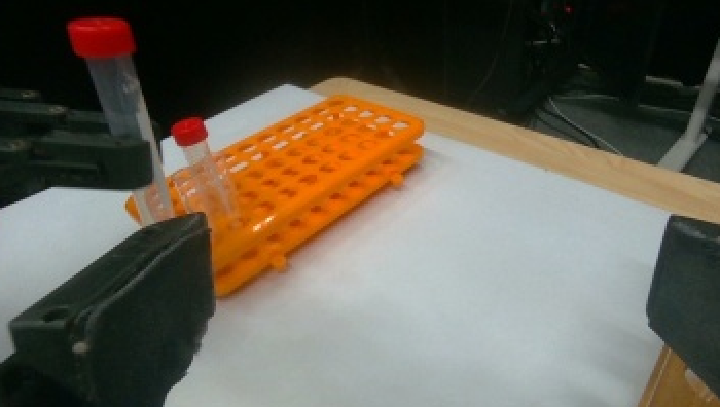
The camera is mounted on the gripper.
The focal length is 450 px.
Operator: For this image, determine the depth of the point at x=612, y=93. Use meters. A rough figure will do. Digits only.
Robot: 1.8
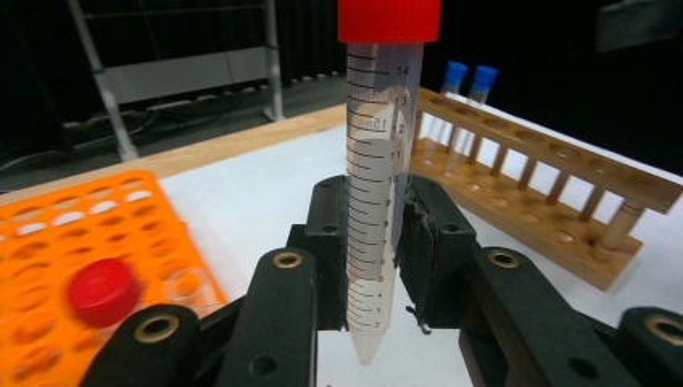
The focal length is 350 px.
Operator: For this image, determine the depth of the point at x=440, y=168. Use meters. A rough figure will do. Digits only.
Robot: 0.4
